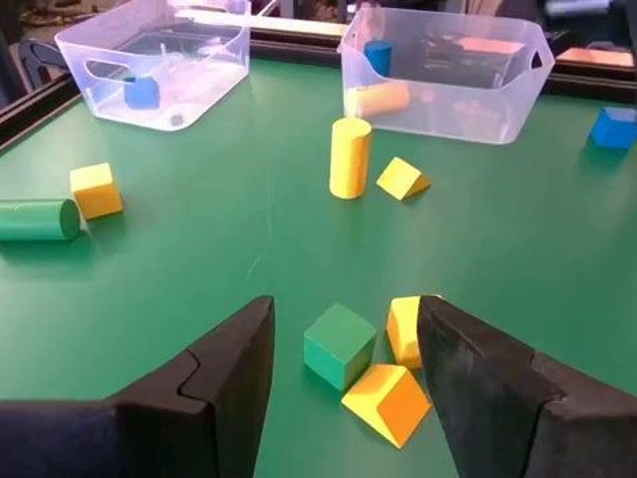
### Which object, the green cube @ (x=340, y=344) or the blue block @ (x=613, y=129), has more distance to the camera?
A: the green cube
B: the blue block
B

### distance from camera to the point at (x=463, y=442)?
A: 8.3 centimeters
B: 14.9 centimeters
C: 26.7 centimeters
A

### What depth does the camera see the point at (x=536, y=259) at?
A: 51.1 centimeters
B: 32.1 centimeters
B

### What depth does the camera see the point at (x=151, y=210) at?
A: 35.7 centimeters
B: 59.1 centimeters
A

